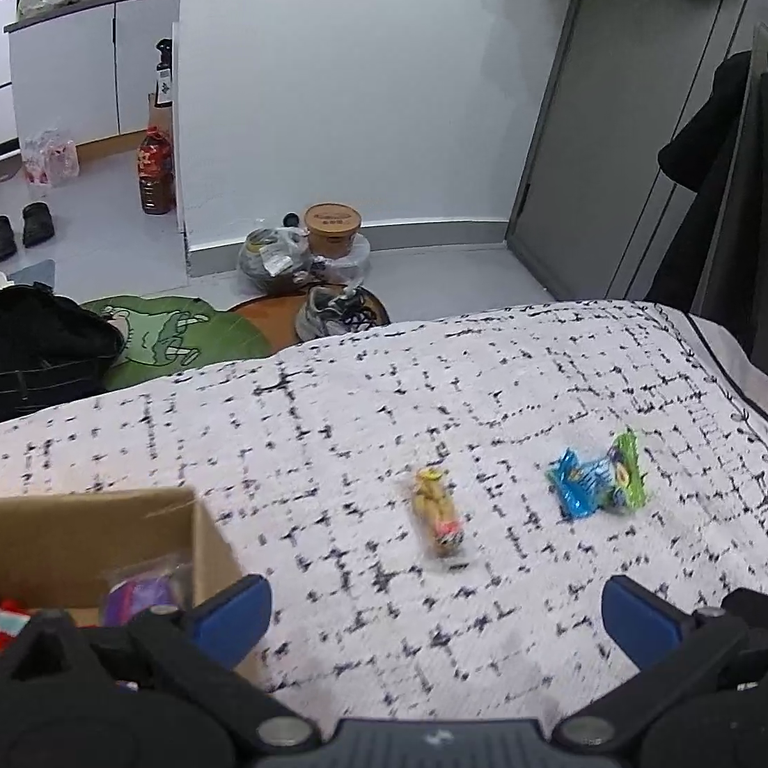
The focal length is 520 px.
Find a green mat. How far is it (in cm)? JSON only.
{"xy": [178, 333], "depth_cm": 102.7}
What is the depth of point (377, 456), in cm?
32.9
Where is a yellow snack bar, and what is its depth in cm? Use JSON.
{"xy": [438, 521], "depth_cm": 29.0}
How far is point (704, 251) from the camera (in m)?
0.559
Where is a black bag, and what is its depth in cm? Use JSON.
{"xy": [25, 354], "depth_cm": 70.1}
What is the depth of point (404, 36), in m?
0.910
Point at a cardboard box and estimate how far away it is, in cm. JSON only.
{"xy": [60, 535], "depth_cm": 18.7}
